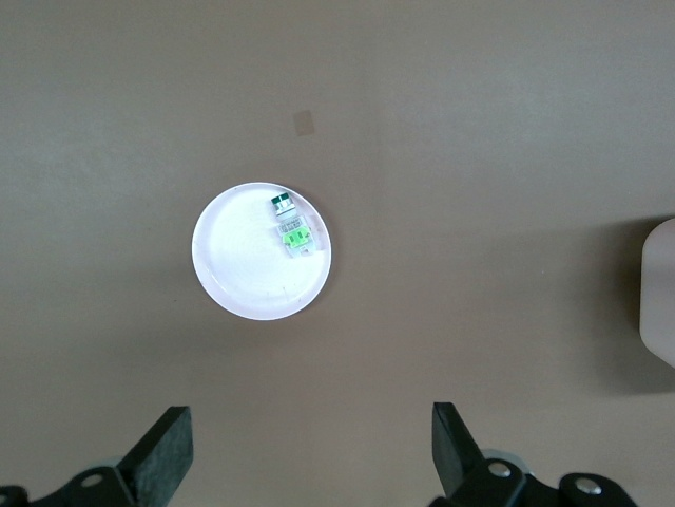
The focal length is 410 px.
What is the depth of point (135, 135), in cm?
53.3
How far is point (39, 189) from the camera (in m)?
0.547
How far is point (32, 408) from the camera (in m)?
0.603
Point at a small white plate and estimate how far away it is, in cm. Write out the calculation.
Pixel: (245, 266)
Edges: (192, 251), (330, 251)
Size in the image = 330 − 192 = 138 px
True size ≈ 18.4 cm
Distance = focal length × true size ÷ size in the image = 410 × 18.4 ÷ 138 = 54.7 cm
